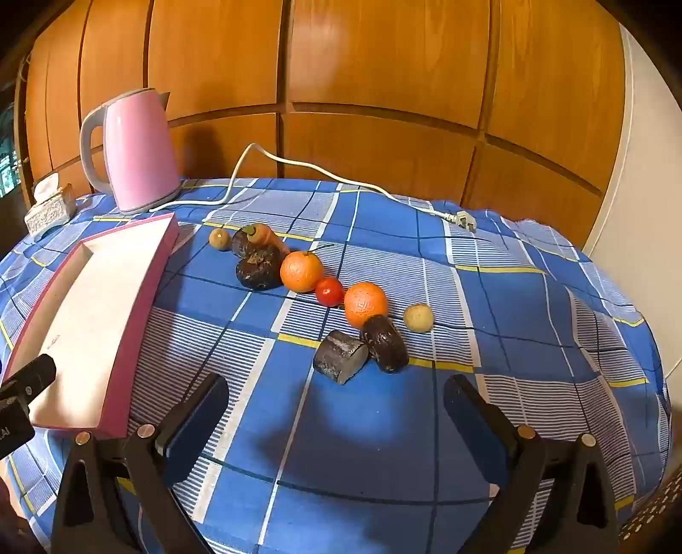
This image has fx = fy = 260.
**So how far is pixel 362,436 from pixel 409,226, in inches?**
11.5 inches.

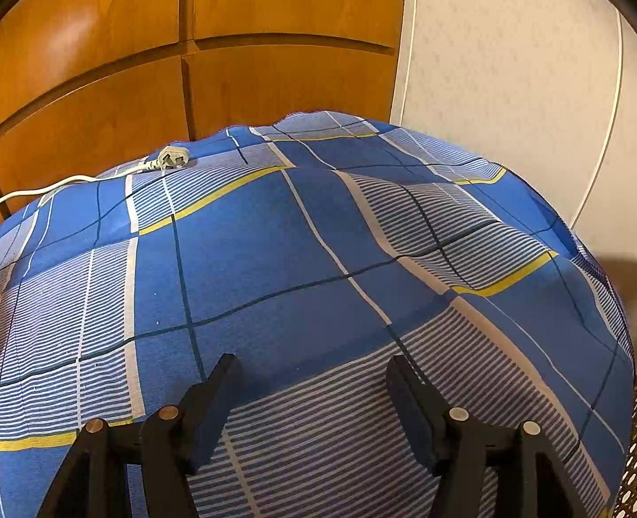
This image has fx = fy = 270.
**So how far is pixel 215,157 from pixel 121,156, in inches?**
7.1 inches.

